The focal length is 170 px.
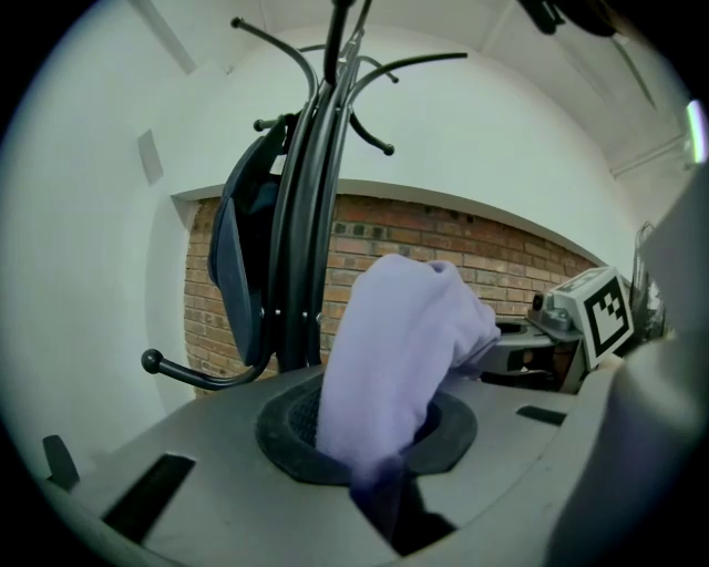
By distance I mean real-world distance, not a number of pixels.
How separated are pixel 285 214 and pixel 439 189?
18.45 inches

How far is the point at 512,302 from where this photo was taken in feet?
1.851

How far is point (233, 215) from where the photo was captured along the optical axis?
0.105 metres

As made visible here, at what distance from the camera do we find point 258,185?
0.143 metres

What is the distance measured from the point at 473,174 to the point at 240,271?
649 millimetres

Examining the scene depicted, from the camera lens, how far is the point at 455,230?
570 mm

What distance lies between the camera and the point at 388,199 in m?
0.570

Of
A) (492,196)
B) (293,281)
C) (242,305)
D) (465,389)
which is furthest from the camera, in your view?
(492,196)

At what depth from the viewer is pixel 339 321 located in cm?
56.8

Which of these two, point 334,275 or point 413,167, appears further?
point 334,275

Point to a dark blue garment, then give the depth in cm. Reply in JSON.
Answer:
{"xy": [238, 266], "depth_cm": 9.8}

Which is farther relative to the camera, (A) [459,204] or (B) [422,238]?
(B) [422,238]

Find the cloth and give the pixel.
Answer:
(399,354)

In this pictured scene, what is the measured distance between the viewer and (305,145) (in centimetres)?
13.7

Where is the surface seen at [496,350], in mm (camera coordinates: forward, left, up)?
(103, -109, -54)

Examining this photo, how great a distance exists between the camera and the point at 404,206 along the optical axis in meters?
0.570

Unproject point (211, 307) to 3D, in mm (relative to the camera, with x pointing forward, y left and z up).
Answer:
(571, 616, -108)

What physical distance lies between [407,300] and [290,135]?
0.220 m

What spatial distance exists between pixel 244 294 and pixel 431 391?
11.9 centimetres
